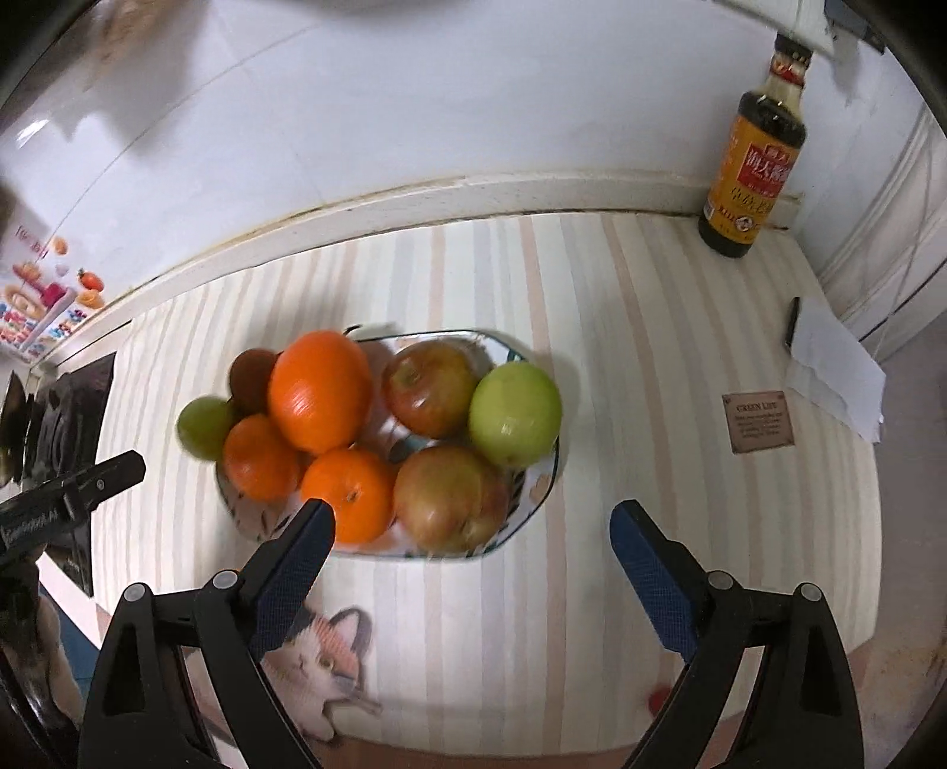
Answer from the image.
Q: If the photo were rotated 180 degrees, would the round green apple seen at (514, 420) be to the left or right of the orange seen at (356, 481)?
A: Left
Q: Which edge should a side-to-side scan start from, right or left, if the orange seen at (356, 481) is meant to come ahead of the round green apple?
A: Left
